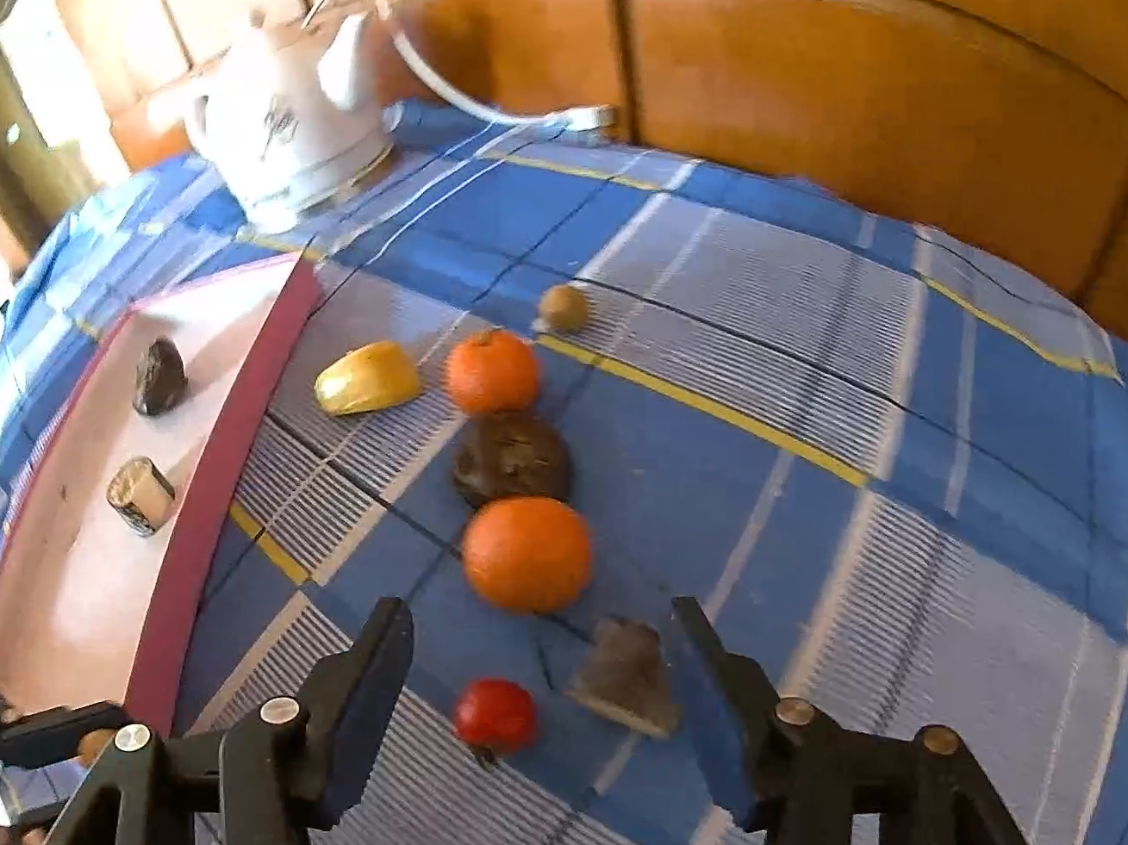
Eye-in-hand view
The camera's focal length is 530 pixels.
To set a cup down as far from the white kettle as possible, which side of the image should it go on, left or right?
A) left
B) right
B) right
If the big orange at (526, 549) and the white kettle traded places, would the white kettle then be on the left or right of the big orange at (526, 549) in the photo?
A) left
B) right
B) right
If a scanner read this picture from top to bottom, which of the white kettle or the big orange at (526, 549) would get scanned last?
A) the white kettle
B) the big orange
B) the big orange
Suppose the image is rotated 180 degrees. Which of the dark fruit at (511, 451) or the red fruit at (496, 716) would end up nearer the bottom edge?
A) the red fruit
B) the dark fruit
B) the dark fruit
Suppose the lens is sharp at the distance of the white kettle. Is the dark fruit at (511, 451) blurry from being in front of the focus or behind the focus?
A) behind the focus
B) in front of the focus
B) in front of the focus
